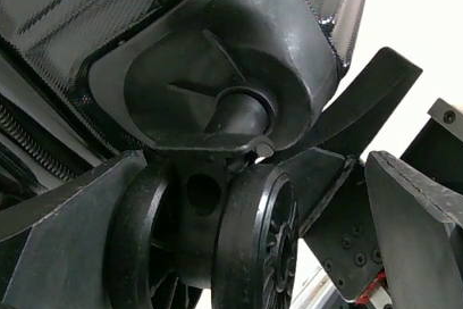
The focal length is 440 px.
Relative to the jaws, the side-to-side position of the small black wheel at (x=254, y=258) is 0.3 cm right.
